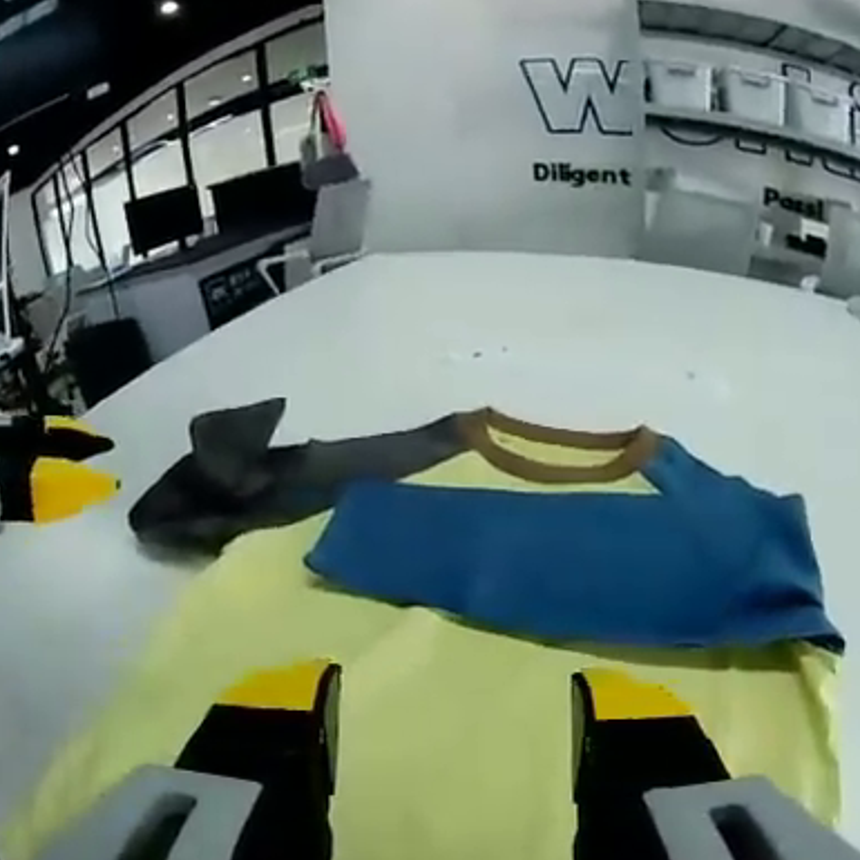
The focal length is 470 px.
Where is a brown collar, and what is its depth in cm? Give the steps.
Pixel: (633, 445)
Endpoints: (465, 440), (649, 461)
Size in pixels = sqrt((649 - 465)^2 + (461 - 440)^2) = 185 px
Physical size ≈ 13.3 cm
Distance from the camera = focal length * physical size / size in pixels = 470 * 13.3 / 185 = 33.8 cm
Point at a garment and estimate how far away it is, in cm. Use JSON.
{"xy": [454, 814], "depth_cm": 14.3}
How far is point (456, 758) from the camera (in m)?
0.164
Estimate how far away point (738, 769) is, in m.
0.136
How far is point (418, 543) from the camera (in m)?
0.263
